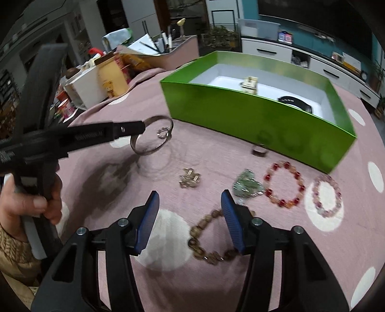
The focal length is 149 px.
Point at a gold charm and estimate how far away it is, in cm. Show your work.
Position in the image: (190, 180)
Edge pixels: (179, 178), (200, 178)
Size in the image = 200 − 179 = 21 px
True size ≈ 2.4 cm
Distance = focal length × true size ÷ size in the image = 149 × 2.4 ÷ 21 = 17.0 cm
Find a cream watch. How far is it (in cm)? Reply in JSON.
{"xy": [250, 83], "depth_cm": 18.8}
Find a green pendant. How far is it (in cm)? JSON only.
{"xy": [246, 184], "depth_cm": 15.1}
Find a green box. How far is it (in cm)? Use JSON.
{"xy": [253, 115], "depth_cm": 15.8}
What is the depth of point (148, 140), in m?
0.229
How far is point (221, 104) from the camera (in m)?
0.173
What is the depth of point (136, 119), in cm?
27.4
